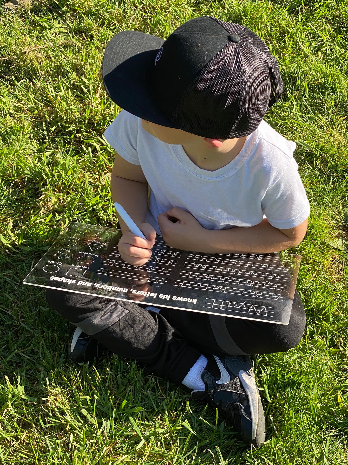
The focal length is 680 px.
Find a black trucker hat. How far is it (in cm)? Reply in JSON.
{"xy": [194, 77], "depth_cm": 84.7}
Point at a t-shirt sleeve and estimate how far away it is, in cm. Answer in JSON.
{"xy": [286, 200], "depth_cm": 102.4}
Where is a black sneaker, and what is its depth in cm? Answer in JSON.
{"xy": [234, 395], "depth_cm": 110.0}
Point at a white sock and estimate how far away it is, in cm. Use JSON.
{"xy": [196, 375], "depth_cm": 113.4}
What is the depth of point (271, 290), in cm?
107.0
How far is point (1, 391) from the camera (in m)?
1.11
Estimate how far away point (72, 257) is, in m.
1.12
